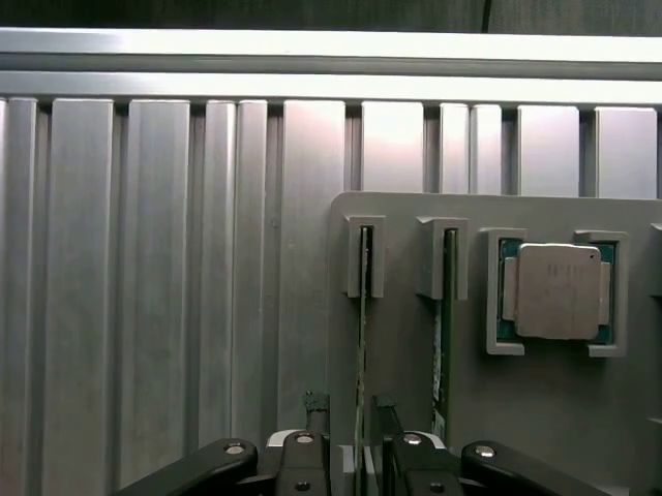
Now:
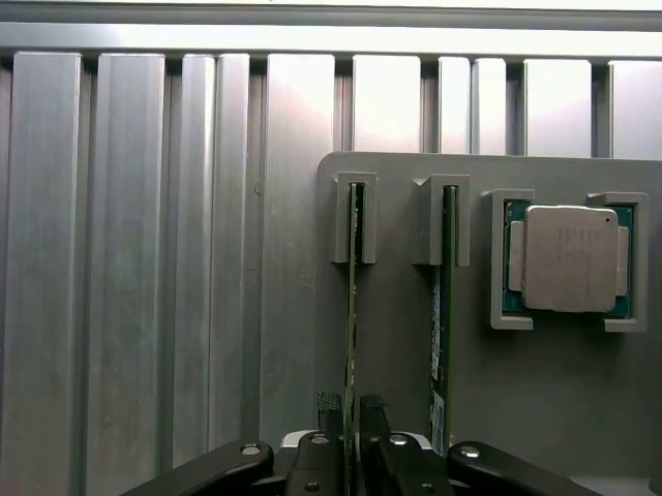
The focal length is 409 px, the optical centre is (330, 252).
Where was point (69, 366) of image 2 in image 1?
[104, 385]
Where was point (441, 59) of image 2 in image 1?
[442, 105]
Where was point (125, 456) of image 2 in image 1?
[155, 466]
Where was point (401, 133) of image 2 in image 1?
[406, 170]
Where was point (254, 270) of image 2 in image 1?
[272, 298]
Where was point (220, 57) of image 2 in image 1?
[240, 103]
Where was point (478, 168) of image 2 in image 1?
[476, 207]
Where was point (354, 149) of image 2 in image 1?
[363, 187]
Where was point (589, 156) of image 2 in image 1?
[576, 194]
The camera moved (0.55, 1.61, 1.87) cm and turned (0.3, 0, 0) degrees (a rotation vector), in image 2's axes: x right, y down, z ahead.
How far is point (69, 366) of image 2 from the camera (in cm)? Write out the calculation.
Same point in image 1: (104, 385)
Lens distortion: small
Corrected for the turn = (104, 385) rotated by (-0.3, 0, 0) degrees = (104, 387)
Shift in x = 104 - 69 = 35 px
Pixels from centre = 104 - 330 = -226 px
Depth = (focal length · move right - pixels from centre · move ahead) / shift = (409 · 0.55 - (-226) · 1.87) / 35 = (224.95 - (-422.62)) / 35 = 647.57 / 35 = 18.5 cm
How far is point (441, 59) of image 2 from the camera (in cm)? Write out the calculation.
Same point in image 1: (442, 105)
Lens distortion: small
Corrected for the turn = (442, 105) rotated by (-0.3, 0, 0) degrees = (442, 107)
Shift in y = 107 - 59 = 48 px
Pixels from centre = 107 - 252 = -145 px
Depth = (focal length · move down - pixels from centre · move ahead) / shift = (409 · 1.61 - (-145) · 1.87) / 48 = (658.49 - (-271.15)) / 48 = 929.64 / 48 = 19.4 cm
